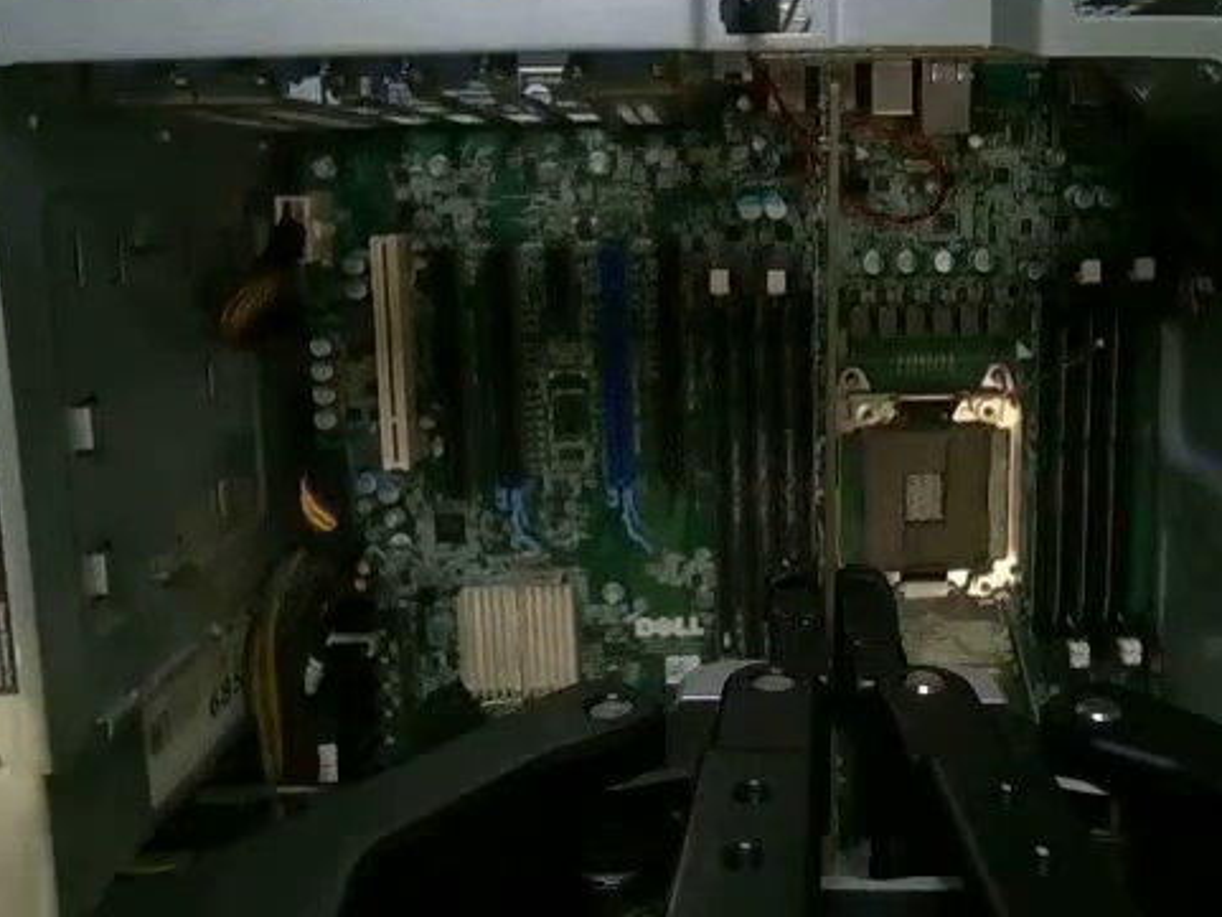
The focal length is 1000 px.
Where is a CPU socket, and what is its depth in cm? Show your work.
Position in the image: (938, 453)
Opposite edges: (929, 392), (929, 582)
Apparent size = 582 - 392 = 190 px
Actual size ≈ 7.5 cm
Distance from the camera = focal length · actual size / apparent size = 1000 · 7.5 / 190 = 39.5 cm
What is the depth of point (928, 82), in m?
0.341
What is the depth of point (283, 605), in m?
0.301
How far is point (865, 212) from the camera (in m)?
0.374
